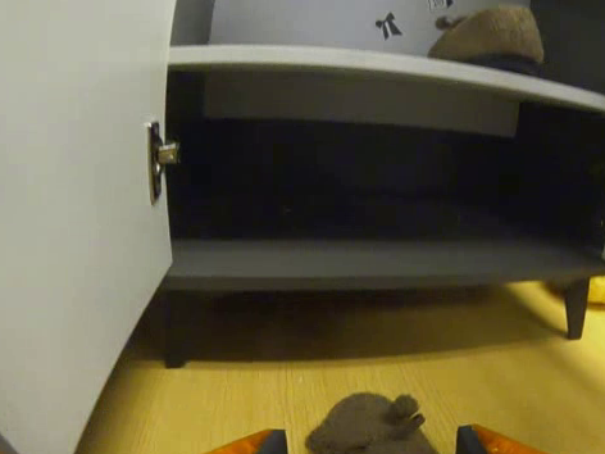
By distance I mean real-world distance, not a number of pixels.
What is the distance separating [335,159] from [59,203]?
1.555 ft

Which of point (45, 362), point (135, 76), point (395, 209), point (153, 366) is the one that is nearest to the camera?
point (45, 362)

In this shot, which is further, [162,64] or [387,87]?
[387,87]

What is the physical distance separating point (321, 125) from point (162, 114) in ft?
1.077

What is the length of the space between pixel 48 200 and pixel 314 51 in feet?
0.710

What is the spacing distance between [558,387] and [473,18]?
44.5cm

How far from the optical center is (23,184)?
130 mm

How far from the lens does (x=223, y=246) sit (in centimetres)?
38.7

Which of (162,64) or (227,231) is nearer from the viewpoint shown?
(162,64)

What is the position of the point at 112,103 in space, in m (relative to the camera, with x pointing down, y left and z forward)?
(-0.078, 0.109, 0.203)

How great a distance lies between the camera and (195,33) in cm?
43.3

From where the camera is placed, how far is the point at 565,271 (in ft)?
1.149

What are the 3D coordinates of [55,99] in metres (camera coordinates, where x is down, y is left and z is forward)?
(-0.062, 0.109, 0.146)

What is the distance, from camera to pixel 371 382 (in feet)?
1.205

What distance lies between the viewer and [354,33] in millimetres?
531

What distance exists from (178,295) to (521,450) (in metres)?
0.323

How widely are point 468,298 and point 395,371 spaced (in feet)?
0.672

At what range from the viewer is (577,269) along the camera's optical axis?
350 millimetres

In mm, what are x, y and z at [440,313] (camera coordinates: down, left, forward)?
(126, -173, 488)

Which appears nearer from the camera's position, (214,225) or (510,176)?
(214,225)

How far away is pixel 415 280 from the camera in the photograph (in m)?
0.344

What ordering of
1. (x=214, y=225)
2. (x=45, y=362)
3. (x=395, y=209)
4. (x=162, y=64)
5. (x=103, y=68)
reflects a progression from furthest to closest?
(x=395, y=209)
(x=214, y=225)
(x=162, y=64)
(x=103, y=68)
(x=45, y=362)

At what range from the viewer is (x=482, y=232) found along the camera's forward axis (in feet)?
1.470
